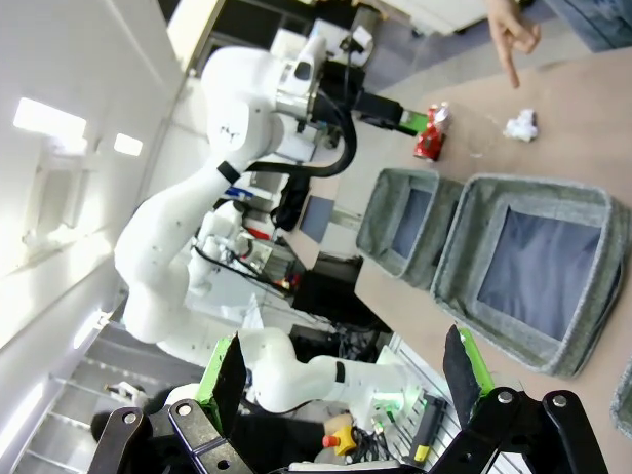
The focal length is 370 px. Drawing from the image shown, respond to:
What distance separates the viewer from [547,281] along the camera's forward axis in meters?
0.440

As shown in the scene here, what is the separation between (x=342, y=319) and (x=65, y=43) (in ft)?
8.690

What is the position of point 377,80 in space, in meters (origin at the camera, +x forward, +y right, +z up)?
(4.301, 0.749, 1.929)

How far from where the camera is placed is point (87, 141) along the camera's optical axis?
2.993 m

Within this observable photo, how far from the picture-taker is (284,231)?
2.749 m

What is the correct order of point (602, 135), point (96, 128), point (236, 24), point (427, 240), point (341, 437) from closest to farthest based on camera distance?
point (602, 135) < point (427, 240) < point (341, 437) < point (96, 128) < point (236, 24)

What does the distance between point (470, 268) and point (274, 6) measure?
5.566 metres

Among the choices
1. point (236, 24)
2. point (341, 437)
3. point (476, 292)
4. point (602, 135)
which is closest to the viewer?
point (602, 135)

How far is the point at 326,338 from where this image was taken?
9.788ft

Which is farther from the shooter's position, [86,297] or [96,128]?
[86,297]

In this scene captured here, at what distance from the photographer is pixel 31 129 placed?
1915mm

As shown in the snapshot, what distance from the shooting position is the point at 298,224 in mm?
2564

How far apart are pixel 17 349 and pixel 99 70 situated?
247.8 centimetres

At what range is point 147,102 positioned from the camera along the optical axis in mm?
4557

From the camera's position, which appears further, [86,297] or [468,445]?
[86,297]

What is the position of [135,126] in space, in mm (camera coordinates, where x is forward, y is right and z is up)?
(4434, -2390, 1471)

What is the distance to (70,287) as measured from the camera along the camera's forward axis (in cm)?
331.9

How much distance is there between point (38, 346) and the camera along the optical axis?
2636 mm

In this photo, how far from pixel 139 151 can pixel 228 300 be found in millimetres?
3219

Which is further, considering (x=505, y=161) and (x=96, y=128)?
(x=96, y=128)

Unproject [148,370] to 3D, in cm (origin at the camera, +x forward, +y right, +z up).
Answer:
(417.5, -211.2, -167.6)

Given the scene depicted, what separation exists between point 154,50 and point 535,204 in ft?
15.562

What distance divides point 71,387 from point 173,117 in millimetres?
4242
